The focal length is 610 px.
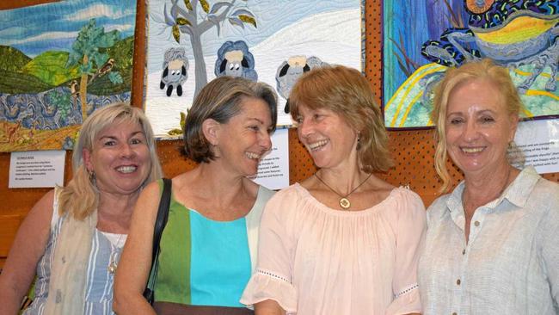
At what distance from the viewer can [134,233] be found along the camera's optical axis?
2.43 m

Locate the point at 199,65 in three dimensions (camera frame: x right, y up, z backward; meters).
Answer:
(-0.42, 0.48, -3.21)

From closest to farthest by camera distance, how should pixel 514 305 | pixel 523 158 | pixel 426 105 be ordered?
pixel 514 305 < pixel 523 158 < pixel 426 105

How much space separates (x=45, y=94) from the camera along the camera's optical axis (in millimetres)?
3670

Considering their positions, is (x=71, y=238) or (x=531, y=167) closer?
(x=531, y=167)

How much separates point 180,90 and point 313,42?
0.78 metres

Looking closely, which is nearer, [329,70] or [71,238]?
[329,70]

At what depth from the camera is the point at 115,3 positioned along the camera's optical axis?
138 inches

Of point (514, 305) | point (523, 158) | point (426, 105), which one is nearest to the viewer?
point (514, 305)

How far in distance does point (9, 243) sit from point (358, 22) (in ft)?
7.78

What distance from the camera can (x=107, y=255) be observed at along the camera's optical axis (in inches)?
108

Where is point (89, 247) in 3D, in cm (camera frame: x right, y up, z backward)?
(-86, -40, -274)

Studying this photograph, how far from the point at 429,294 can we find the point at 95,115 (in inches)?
67.9

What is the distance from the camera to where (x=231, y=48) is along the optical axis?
315cm

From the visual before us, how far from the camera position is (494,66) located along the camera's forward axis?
2092 millimetres

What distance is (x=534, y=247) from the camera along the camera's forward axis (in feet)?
6.12

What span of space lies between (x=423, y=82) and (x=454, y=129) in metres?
0.62

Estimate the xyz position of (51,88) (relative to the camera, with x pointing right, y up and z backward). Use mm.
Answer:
(-1368, 415, -3654)

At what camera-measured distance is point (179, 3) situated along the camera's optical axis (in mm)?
3309

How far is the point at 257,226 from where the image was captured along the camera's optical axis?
2.51m

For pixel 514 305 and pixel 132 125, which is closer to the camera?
pixel 514 305

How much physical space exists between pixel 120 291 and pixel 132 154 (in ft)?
2.33

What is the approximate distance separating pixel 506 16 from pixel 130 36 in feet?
6.56
